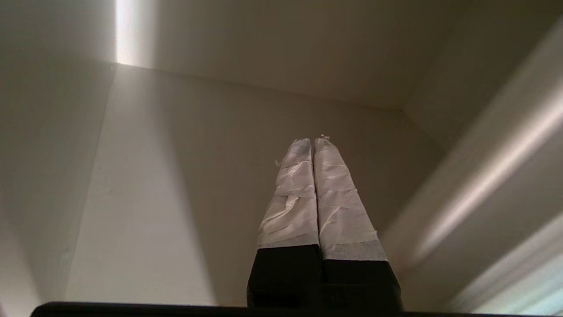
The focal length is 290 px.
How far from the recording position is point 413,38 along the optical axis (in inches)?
24.98

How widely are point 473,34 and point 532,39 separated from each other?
106 mm

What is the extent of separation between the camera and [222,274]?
0.938ft

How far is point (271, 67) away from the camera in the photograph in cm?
60.7

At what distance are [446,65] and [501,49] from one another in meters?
0.108

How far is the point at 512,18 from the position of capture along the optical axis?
1.920 ft

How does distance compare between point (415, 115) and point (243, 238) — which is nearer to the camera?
point (243, 238)

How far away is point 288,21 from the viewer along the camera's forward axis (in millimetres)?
546

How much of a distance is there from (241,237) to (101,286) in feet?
0.445

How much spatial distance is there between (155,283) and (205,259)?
4.9 cm

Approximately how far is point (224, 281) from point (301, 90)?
19.17 inches

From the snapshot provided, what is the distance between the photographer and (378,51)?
0.641m

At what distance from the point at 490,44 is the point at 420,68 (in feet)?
0.465

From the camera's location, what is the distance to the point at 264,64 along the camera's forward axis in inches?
23.59

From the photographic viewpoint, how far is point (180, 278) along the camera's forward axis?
0.269 meters

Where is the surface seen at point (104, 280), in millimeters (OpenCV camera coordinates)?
(-150, 99, 241)

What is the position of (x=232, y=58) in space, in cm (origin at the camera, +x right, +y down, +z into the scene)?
(-9.9, -20.7, 56.5)

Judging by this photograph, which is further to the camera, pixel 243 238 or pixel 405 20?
pixel 405 20

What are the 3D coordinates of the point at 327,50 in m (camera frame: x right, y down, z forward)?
(0.098, -0.241, 0.611)

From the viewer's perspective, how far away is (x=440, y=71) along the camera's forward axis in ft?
2.272

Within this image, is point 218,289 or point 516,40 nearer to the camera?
point 218,289
